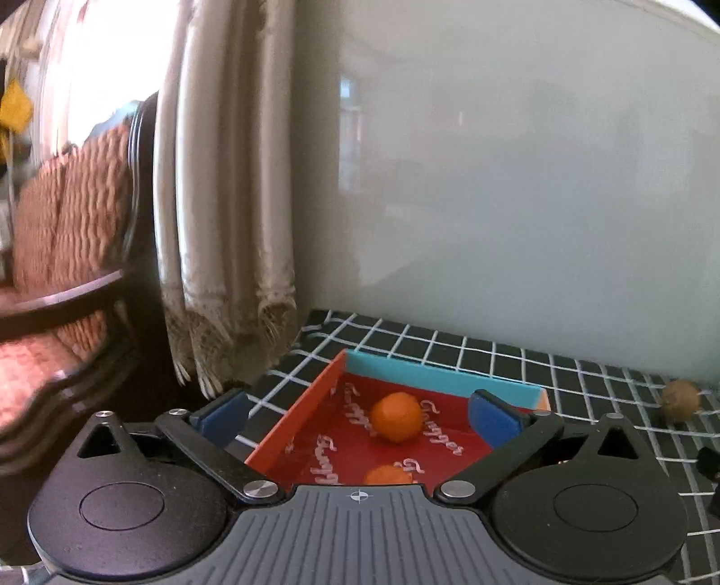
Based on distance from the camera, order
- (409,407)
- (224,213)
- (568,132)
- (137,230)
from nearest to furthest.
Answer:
(409,407)
(568,132)
(224,213)
(137,230)

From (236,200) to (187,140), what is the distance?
12.3 centimetres

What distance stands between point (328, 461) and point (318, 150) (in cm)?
41.7

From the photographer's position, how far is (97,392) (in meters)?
0.440

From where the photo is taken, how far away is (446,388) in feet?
0.825

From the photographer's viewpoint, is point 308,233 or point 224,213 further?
point 308,233

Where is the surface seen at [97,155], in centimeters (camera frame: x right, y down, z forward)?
(-55.8, -33.1, 49.4)

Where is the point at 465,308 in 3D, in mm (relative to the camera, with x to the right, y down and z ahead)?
(142, -5, 446)

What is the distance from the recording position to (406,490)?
6.1 cm

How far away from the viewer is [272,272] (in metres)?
0.479

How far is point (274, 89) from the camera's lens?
376 mm

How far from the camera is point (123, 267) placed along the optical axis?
1.470 ft

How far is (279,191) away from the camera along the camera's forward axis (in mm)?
441

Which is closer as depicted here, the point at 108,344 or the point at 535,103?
the point at 535,103

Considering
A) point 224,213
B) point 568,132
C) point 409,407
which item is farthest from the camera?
point 224,213

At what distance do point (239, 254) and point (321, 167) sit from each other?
178mm

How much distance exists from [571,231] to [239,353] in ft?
1.667

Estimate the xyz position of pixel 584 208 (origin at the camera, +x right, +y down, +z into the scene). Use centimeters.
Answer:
(27.9, -12.8, 33.8)

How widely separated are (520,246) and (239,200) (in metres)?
0.397

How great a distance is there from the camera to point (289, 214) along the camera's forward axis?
0.464 meters

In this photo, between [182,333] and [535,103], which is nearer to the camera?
[535,103]

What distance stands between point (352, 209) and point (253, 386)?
0.284 m

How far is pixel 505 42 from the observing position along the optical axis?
300 mm
